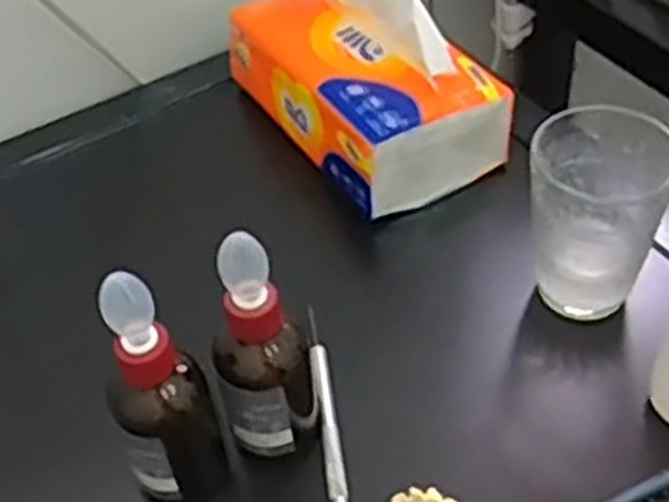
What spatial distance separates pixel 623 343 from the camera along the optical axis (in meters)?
0.520

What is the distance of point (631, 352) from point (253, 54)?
29.5 cm

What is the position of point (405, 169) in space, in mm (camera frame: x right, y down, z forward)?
(40, -46, 551)

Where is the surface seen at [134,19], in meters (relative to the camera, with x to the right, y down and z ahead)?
(-0.148, -0.171, 0.716)

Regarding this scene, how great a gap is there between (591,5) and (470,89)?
0.124 metres

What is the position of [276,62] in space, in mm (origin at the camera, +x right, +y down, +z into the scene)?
(-36, -116, 602)

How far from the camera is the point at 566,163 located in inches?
19.47

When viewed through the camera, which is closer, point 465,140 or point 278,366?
point 278,366

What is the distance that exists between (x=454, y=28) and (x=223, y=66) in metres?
0.212

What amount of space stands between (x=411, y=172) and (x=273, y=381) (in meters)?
0.179

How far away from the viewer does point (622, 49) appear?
0.617 m

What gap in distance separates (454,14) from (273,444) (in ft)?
1.469

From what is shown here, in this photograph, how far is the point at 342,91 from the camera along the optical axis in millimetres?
555

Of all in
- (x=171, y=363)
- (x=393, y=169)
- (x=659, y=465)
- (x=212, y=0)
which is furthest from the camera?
(x=212, y=0)

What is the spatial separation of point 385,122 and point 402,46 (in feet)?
0.206

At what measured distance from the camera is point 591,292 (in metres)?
0.489

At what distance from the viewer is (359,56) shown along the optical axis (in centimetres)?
58.1

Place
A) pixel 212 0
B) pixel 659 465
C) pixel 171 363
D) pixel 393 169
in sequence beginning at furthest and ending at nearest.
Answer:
1. pixel 212 0
2. pixel 393 169
3. pixel 659 465
4. pixel 171 363

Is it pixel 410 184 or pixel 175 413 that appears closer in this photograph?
pixel 175 413

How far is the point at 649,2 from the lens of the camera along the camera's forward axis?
61.9cm

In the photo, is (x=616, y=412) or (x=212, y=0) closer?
(x=616, y=412)

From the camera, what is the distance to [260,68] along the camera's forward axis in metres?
0.620

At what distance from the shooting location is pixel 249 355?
421 millimetres
